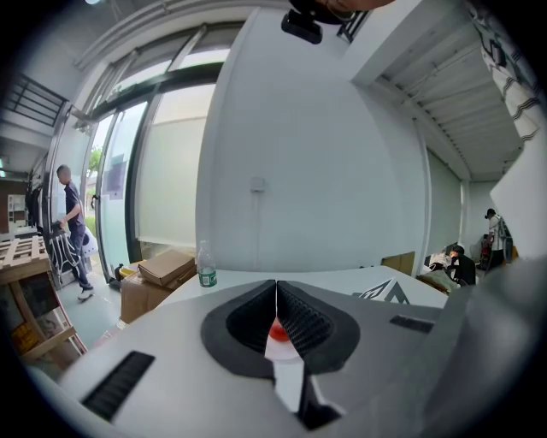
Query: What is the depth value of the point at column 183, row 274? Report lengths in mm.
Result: About 544 mm from the camera.
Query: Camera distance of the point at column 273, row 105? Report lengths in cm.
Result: Somewhere near 71.0 cm.
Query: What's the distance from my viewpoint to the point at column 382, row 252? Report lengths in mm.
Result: About 872 mm from the camera.
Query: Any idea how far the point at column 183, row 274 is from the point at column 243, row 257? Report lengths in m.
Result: ~0.340 m
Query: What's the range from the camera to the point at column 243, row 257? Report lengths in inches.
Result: Close to 29.1 in.
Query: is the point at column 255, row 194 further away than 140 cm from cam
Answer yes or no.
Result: no
